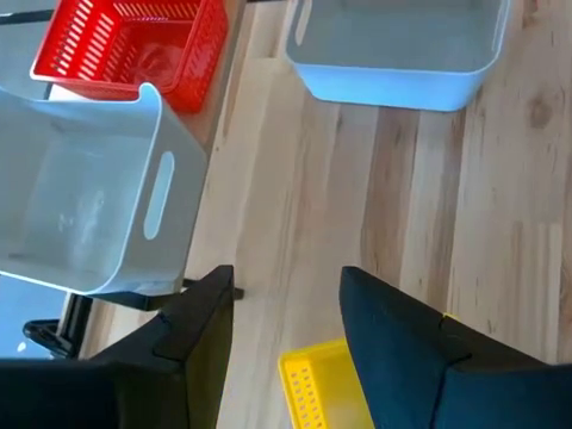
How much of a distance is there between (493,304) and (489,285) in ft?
0.057

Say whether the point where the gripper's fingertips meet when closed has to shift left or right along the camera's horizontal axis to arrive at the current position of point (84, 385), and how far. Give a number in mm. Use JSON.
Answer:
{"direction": "left", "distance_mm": 20}

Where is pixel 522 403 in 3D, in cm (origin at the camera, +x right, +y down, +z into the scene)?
(2.8, 2.2, 4.7)

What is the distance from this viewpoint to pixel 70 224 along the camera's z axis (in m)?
0.334

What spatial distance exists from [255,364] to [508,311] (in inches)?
9.78

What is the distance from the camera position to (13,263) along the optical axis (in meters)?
0.299

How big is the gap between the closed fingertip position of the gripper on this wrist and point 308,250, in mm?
314

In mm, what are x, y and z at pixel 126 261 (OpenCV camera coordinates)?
(-93, 27, 218)

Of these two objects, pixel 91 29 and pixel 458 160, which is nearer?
pixel 91 29

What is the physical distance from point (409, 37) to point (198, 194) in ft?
1.030

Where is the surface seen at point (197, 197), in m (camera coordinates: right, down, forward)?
(-0.072, -0.014, 0.306)

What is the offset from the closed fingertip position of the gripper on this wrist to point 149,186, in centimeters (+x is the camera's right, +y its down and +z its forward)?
(-8.6, -3.7, 12.0)

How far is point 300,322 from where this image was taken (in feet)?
1.332

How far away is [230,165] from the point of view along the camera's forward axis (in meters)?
0.473

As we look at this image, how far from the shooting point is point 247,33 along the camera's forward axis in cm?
51.4

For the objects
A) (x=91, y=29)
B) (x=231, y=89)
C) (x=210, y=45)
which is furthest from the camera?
(x=231, y=89)

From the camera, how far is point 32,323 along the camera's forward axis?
460 mm

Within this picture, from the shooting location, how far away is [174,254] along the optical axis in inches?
11.01

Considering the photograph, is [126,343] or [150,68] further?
[150,68]

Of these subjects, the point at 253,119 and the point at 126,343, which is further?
the point at 253,119

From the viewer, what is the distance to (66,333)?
1.493 ft

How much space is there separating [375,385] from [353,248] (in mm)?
329

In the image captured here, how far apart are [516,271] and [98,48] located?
44.6 cm

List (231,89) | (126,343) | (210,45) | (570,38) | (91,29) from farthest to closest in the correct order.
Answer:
(231,89) > (570,38) > (91,29) > (210,45) > (126,343)

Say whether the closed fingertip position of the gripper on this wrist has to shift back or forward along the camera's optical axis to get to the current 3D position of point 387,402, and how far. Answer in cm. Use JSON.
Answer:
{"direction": "back", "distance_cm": 3.0}

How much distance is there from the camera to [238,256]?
0.441 meters

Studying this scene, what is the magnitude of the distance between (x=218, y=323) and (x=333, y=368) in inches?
13.30
